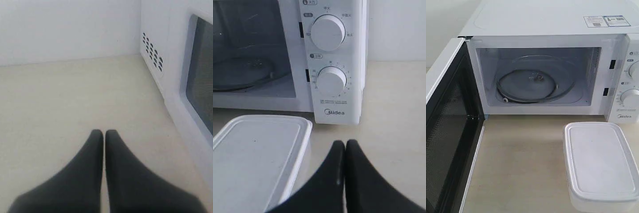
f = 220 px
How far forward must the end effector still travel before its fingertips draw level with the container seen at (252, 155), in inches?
around 5.8 inches
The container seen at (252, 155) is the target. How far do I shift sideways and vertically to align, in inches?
4.8 inches to the left; 4.1 inches down
